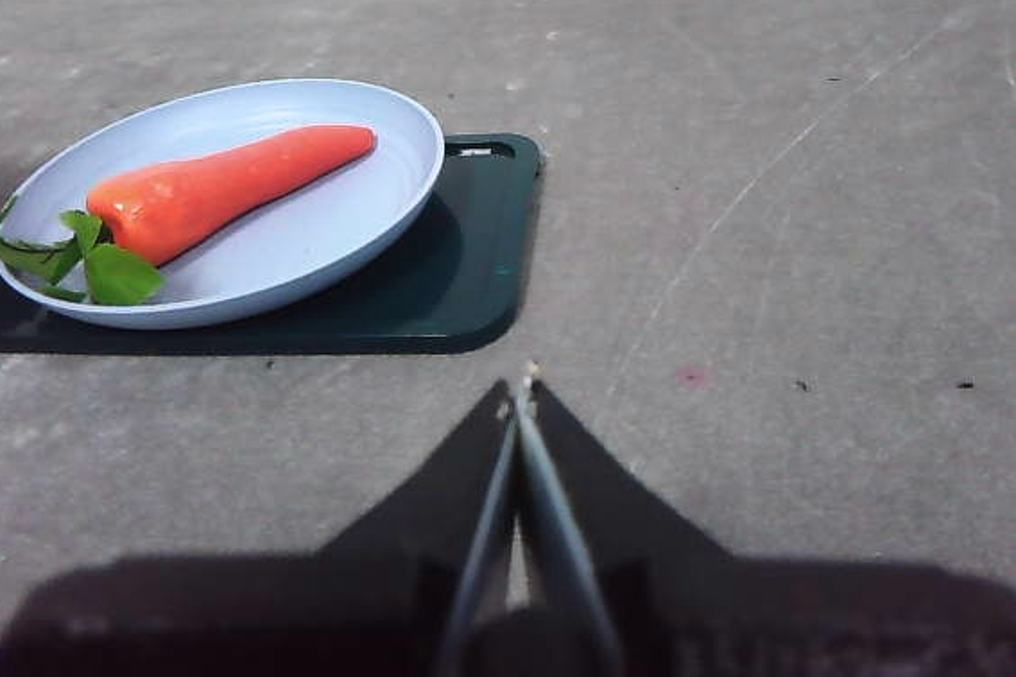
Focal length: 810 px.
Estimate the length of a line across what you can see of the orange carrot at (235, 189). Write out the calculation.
Actual size ≈ 13.1 cm
Edge pixels: (110, 228), (367, 150)
Size in the image = √((367 − 110)² + (228 − 150)²) = 269 px
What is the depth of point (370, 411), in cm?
28.9
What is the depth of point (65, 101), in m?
0.551
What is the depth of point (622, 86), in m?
0.487
